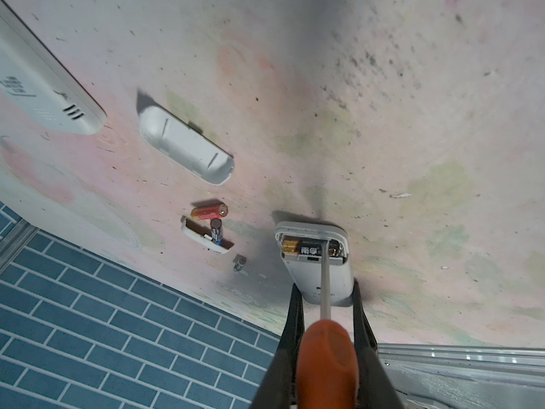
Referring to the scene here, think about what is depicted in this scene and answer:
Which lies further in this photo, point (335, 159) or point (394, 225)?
point (394, 225)

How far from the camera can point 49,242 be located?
0.87 meters

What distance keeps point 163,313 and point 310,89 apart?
87.3 cm

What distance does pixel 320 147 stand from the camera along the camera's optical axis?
14.4 cm

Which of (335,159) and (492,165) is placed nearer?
(492,165)

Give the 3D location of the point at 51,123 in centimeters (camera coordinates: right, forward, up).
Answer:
(-14.0, 21.5, 4.9)

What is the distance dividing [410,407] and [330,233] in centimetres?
101.8

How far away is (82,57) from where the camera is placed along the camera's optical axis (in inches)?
6.71

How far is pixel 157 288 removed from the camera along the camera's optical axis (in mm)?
887

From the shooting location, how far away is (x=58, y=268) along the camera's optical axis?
0.85 meters

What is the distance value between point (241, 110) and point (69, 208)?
1.467ft

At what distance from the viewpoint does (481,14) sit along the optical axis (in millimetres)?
72

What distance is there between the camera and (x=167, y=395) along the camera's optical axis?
0.81m

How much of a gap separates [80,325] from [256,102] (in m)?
0.88

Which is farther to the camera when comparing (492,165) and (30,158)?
(30,158)

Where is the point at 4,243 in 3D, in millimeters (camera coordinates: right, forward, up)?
(-629, 822, -85)

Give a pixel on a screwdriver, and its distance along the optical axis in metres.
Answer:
(328, 357), 0.082 metres

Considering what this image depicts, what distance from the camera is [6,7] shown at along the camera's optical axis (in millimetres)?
162
